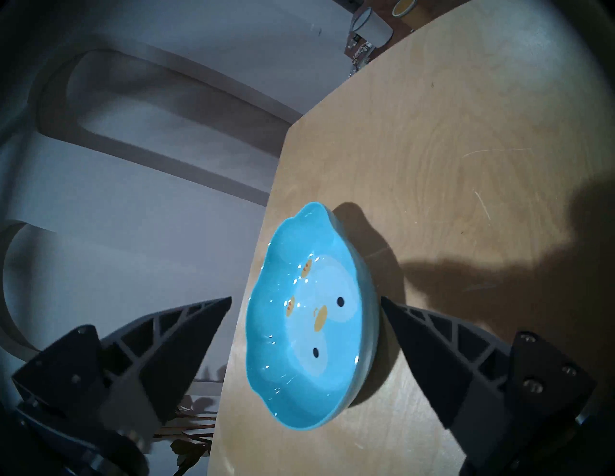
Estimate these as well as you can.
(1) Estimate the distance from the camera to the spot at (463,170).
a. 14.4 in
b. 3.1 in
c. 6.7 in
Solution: c
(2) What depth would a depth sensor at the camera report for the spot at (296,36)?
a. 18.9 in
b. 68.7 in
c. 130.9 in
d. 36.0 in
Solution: b
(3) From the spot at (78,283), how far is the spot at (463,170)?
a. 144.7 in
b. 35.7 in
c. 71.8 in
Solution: c
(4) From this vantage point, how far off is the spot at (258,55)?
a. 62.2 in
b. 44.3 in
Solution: a
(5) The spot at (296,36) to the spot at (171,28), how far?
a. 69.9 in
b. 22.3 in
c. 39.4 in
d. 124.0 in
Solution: c
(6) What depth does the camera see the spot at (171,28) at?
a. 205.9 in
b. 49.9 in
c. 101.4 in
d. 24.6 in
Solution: b
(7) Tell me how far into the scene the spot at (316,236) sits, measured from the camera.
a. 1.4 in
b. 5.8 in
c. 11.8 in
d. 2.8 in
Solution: c
